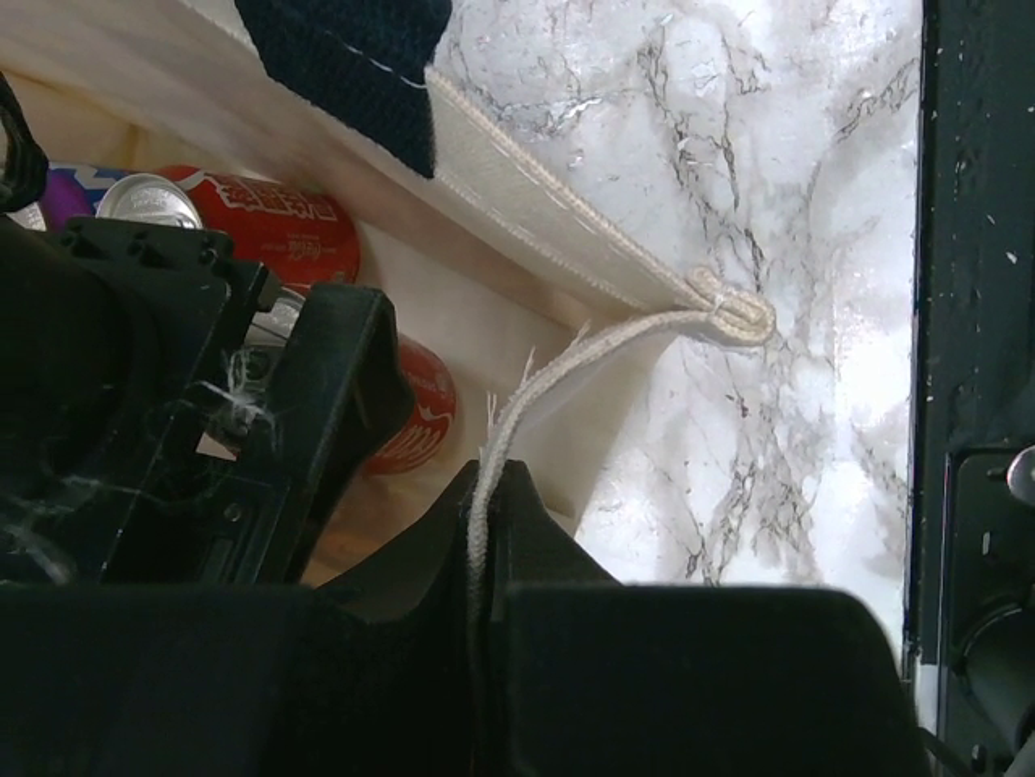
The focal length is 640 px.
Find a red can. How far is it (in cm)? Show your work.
Location: (422, 437)
Endpoints: (403, 471), (433, 353)
Apparent span = sqrt((433 - 403)**2 + (471 - 353)**2) = 122 px
Actual span ~ 6.1 cm
Distance from the camera = focal length * actual span / apparent span = 640 * 6.1 / 122 = 32.0 cm
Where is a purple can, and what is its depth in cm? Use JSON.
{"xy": [76, 186], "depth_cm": 27.0}
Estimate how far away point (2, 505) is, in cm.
12.1
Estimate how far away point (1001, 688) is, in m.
0.26
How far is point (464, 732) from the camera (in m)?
0.07
